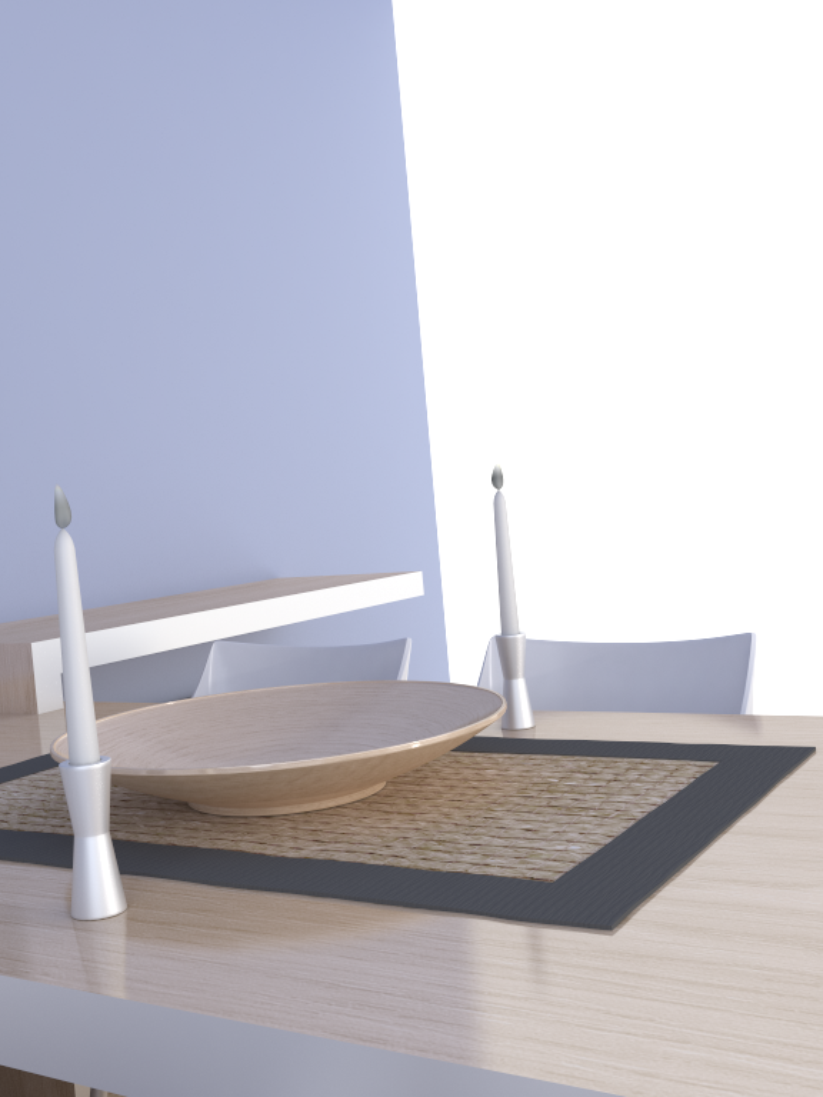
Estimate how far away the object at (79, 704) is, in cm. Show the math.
Edges: (60, 487), (93, 919)
Real size: about 34.9 cm
Size in the image = sqrt((93 - 60)^2 + (919 - 487)^2) = 433 px
Focal length: about 1270 px
Depth = focal length * real size / size in the image = 1270 * 34.9 / 433 = 102.4 cm
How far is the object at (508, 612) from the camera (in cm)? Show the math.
Edges: (500, 467), (517, 729)
Real size: about 34.3 cm
Size in the image = sqrt((517 - 500)^2 + (729 - 467)^2) = 263 px
Depth = focal length * real size / size in the image = 1270 * 34.3 / 263 = 165.6 cm
